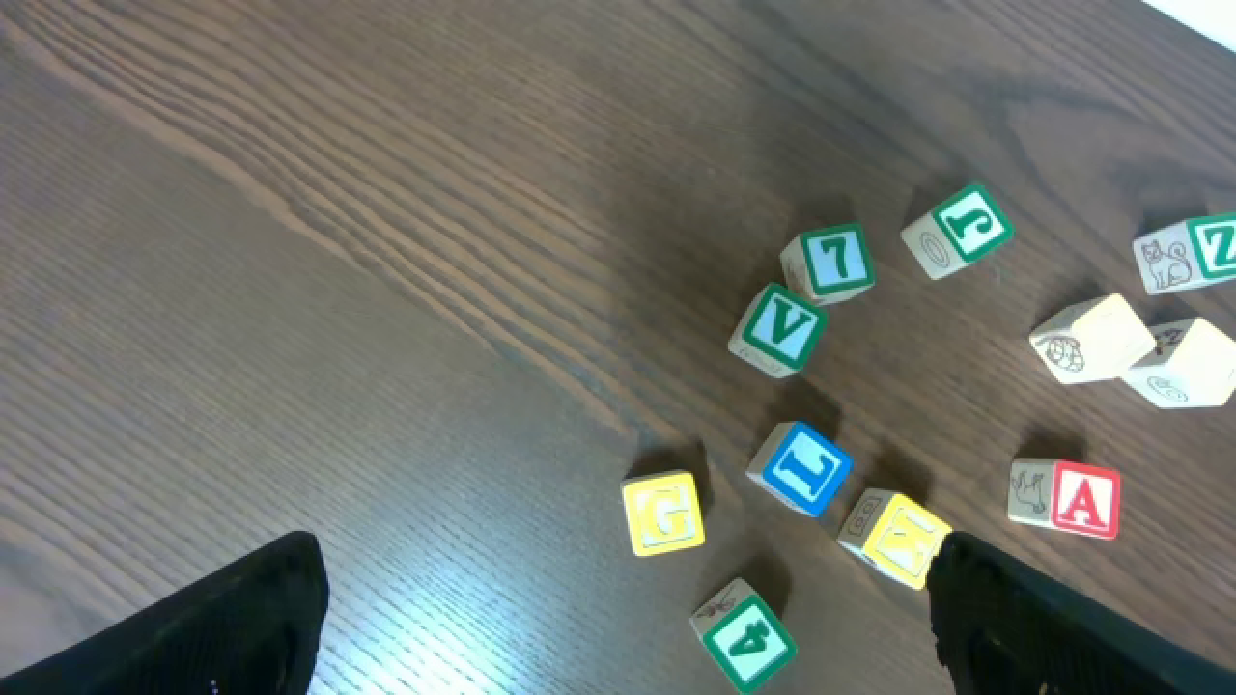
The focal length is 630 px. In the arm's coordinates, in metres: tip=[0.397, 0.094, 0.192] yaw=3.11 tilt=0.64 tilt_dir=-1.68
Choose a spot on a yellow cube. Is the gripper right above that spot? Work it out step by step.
Yellow cube: pixel (659, 495)
Going straight down, the gripper lands at: (593, 496)
Offset right in the image: about 0.027 m
Offset up in the image: about 0.003 m
Image right, in the arm's axes = (cos(yaw), sin(yaw)) = (cos(3.11), sin(3.11)) = (-1.000, 0.032)
Image up, in the arm's axes = (-sin(yaw), cos(yaw)) = (-0.032, -1.000)
Move = offset right * image right + offset up * image up = 0.027 * (-1.000, 0.032) + 0.003 * (-0.032, -1.000) = (-0.027, -0.002) m
New position = tip + move = (0.397, 0.094) + (-0.027, -0.002) = (0.370, 0.092) m
Distance to move = sqrt((-0.027)^2 + (-0.002)^2) = 0.027 m
Lined up (within 0.02 m)? 0.027 >= 0.02, so no
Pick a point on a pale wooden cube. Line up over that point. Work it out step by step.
Pale wooden cube: pixel (1092, 340)
Going straight down, the gripper lands at: (593, 496)
Offset right in the image: about 0.223 m
Offset up in the image: about 0.072 m
Image right, in the arm's axes = (cos(yaw), sin(yaw)) = (cos(3.11), sin(3.11)) = (-1.000, 0.032)
Image up, in the arm's axes = (-sin(yaw), cos(yaw)) = (-0.032, -1.000)
Move = offset right * image right + offset up * image up = 0.223 * (-1.000, 0.032) + 0.072 * (-0.032, -1.000) = (-0.225, -0.065) m
New position = tip + move = (0.397, 0.094) + (-0.225, -0.065) = (0.172, 0.029) m
Distance to move = sqrt((-0.225)^2 + (-0.065)^2) = 0.234 m
Lined up to begin with (within 0.02 m)? 0.234 >= 0.02, so no
